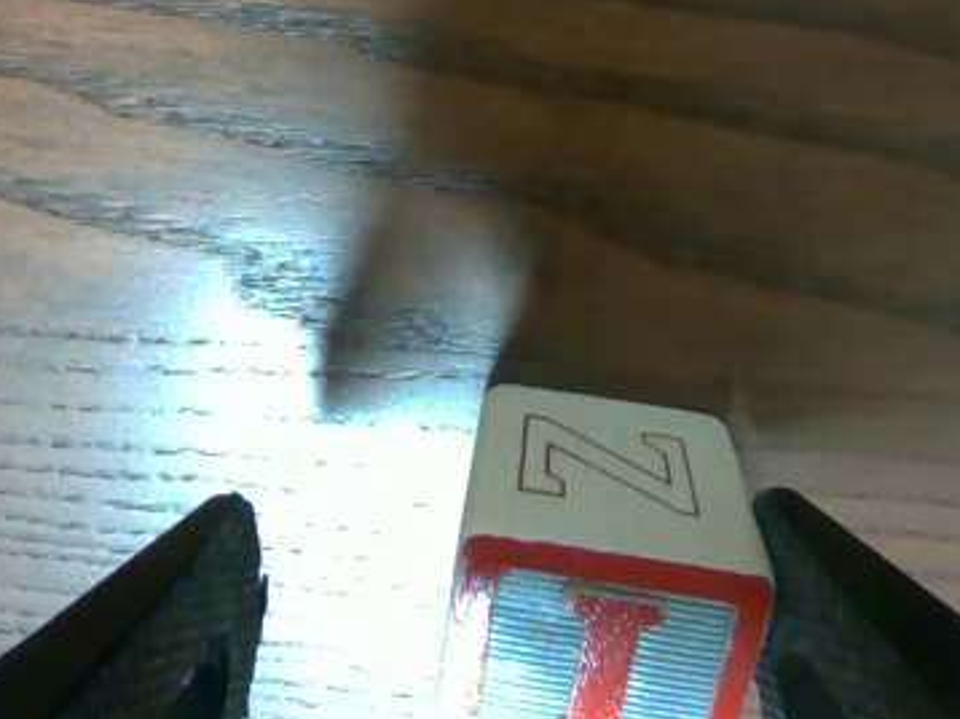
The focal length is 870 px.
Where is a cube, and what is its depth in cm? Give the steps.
Location: (615, 575)
Endpoints: (460, 551), (772, 591)
Size in the image = √((772 - 460)² + (591 - 551)²) = 315 px
True size ≈ 2.9 cm
Depth = focal length · true size / size in the image = 870 · 2.9 / 315 = 8.0 cm
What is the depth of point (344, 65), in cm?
9.9
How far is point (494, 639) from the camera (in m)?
0.08
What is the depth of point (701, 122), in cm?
9.8
